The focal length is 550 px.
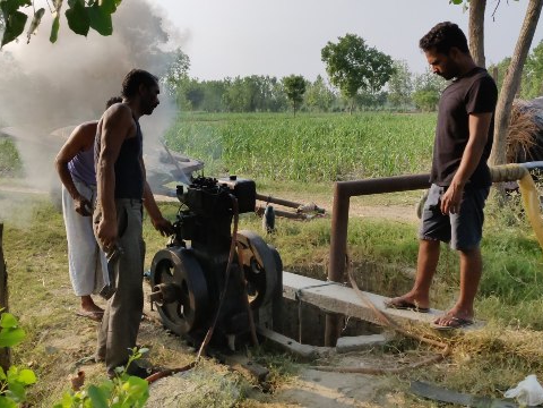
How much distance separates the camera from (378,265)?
233 inches

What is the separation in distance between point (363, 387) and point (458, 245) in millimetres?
1045

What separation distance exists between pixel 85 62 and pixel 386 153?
8.47 m

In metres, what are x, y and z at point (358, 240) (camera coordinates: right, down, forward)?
(1.00, 0.43, 6.43)

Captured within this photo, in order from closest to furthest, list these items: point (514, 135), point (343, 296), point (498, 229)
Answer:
point (343, 296) → point (498, 229) → point (514, 135)

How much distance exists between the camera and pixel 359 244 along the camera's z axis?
20.8 ft

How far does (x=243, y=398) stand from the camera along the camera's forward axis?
313 centimetres

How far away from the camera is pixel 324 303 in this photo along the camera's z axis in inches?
174

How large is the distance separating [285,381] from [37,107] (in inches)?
331

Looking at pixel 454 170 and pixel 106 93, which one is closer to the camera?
pixel 454 170

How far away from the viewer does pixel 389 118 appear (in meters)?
39.1

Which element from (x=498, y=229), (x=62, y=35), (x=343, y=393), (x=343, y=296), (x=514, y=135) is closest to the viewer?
(x=343, y=393)

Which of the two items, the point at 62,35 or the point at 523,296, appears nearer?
the point at 523,296

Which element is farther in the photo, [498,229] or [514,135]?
[514,135]

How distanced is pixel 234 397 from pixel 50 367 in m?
1.56

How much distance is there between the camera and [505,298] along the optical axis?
467 cm

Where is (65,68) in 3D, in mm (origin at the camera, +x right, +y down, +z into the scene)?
(-3671, -2404, 9623)

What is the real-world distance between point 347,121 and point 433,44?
28.5 m

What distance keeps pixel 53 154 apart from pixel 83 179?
574 cm

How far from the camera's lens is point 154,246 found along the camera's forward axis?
21.3 ft

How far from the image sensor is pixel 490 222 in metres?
6.92

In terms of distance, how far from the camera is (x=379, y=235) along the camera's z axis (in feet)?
21.9

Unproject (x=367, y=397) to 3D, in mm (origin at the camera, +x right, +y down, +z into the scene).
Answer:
(537, 1086, 3120)
